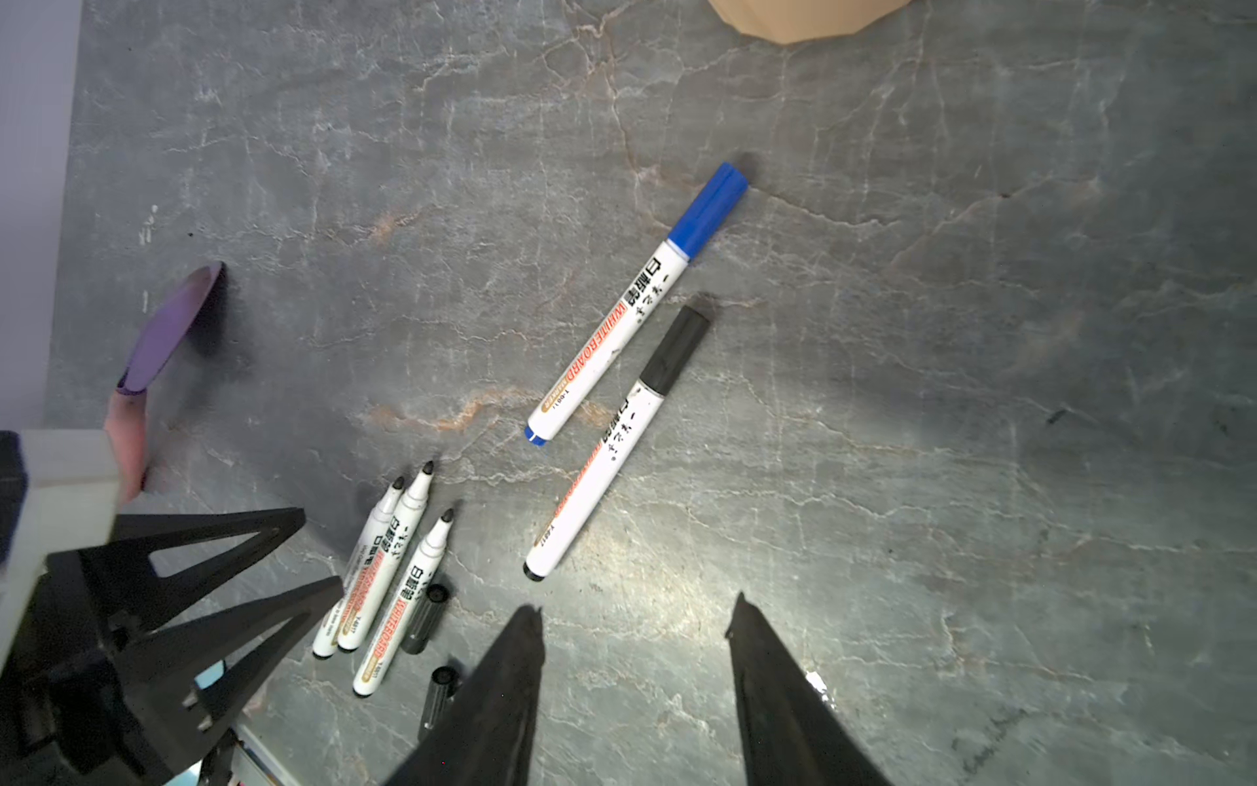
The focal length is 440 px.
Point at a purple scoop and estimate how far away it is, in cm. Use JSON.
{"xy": [172, 318], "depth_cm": 30.1}
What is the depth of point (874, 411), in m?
0.161
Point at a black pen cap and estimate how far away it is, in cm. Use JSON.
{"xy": [683, 336], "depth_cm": 17.5}
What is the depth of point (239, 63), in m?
0.298
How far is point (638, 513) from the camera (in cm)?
19.7
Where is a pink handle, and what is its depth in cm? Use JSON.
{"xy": [124, 421], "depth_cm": 32.4}
